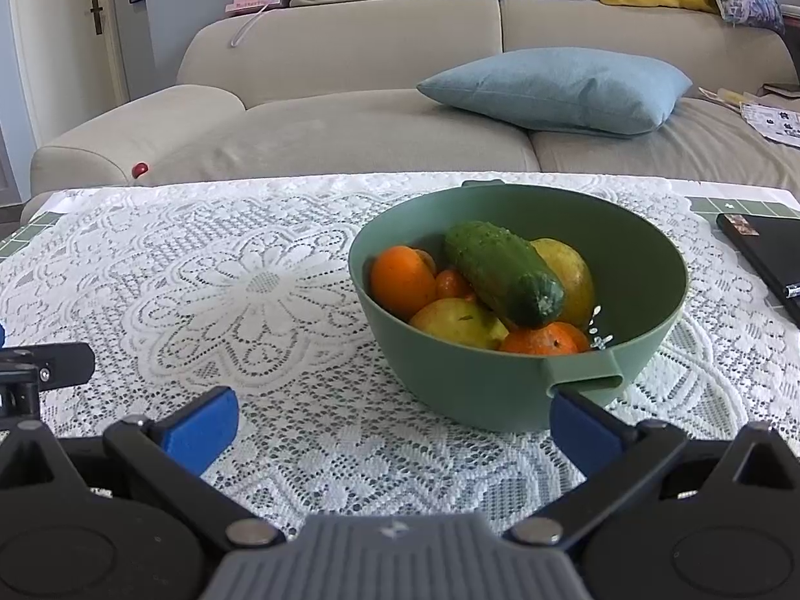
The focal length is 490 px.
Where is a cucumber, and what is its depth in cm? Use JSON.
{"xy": [498, 262], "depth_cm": 23.9}
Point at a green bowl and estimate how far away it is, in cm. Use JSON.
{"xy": [494, 391], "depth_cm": 21.0}
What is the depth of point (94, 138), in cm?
86.1
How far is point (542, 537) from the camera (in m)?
0.05
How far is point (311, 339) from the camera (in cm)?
34.4
